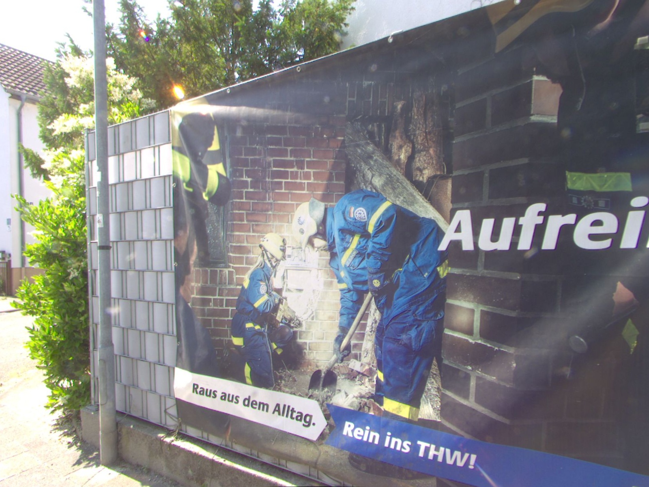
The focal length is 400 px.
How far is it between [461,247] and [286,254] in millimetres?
902

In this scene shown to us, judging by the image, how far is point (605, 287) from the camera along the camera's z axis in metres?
1.32

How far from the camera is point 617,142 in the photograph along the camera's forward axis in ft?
4.50

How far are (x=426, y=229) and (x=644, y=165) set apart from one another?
71cm

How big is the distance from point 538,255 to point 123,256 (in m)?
2.59

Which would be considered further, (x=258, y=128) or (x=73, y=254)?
(x=73, y=254)

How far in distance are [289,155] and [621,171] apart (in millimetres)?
1369

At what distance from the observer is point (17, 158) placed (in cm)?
1305

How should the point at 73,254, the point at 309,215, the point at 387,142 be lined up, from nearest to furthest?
the point at 387,142 → the point at 309,215 → the point at 73,254

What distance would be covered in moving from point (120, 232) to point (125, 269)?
0.26 m

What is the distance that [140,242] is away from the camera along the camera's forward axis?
2.74m

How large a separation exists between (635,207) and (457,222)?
0.55 metres

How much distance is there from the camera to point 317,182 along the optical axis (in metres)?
1.99

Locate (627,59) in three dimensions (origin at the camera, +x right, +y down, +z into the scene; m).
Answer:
(0.97, -0.56, 1.31)

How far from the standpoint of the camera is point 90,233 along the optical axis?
3.26 metres

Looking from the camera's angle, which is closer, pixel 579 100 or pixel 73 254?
pixel 579 100

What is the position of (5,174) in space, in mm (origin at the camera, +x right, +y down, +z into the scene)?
(-10783, -2253, 13209)

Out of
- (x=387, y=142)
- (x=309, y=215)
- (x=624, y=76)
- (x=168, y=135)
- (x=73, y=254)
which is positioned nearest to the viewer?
(x=624, y=76)

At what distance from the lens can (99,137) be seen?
9.09 feet

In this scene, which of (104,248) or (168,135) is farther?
(104,248)

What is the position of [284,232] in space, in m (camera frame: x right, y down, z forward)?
(-0.21, -0.05, 2.12)

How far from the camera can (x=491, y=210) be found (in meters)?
1.49

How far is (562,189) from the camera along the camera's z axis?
4.50 ft
